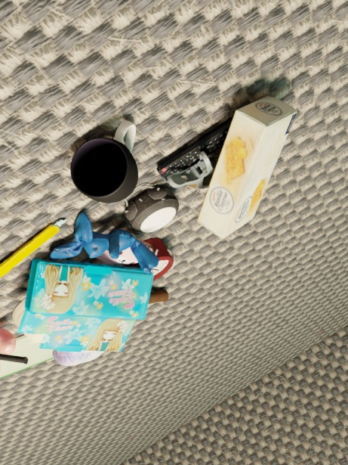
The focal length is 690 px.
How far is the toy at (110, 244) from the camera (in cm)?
114.3
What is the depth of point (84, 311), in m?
1.194
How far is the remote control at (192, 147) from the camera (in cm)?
109.0
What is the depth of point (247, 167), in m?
1.058
